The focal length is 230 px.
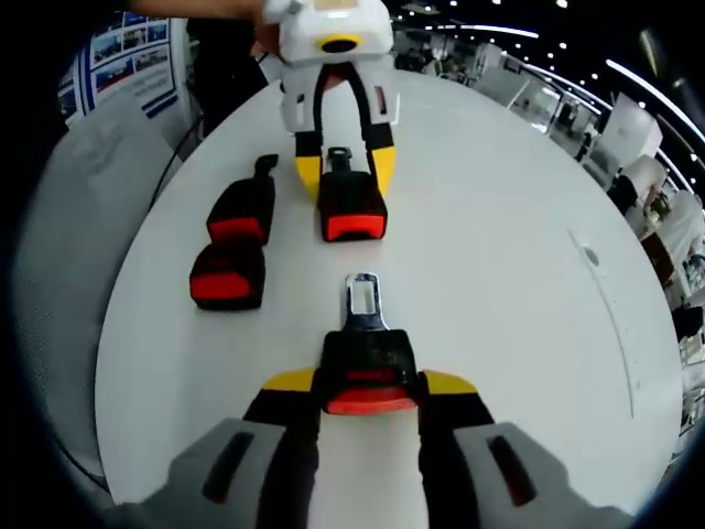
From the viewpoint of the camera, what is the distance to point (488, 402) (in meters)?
0.122

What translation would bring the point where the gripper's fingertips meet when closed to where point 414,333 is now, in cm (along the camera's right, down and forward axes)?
(3.2, -1.9, 2.4)

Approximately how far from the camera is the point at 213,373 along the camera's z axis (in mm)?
119

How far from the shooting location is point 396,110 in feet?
0.531

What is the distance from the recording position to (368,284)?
16.2 cm

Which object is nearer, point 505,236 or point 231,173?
point 505,236

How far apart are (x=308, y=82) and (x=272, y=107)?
379 millimetres

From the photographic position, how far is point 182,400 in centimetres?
10.3

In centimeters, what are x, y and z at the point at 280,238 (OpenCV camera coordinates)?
(-6.7, -2.6, 18.5)

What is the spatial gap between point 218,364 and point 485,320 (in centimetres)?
19.4

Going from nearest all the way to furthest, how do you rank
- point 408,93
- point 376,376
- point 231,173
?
1. point 376,376
2. point 231,173
3. point 408,93

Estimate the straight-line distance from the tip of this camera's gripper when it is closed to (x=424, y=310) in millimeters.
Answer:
63

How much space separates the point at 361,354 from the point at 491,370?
0.098 m

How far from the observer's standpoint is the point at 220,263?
0.432 ft

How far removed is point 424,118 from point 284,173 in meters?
0.355

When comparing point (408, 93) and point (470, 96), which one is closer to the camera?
point (408, 93)

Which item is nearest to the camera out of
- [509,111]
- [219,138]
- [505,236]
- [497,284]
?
[497,284]

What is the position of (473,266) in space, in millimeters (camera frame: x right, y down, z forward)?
(98, -3, 187)

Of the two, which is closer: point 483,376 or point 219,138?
point 483,376

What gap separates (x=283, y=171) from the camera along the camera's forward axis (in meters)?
0.245

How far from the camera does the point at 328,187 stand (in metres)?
0.185

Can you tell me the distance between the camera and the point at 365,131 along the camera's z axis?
17.1cm

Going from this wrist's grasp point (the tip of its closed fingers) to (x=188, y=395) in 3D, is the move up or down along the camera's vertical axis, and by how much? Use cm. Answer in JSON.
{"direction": "down", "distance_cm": 2.1}

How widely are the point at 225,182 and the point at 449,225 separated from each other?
256 millimetres

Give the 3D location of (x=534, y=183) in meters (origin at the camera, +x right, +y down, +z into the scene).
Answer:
(0.318, -0.157, 0.316)

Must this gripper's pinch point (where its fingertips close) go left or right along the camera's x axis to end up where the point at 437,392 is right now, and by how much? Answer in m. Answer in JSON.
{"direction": "right", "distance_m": 0.028}

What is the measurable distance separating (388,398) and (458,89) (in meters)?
1.386
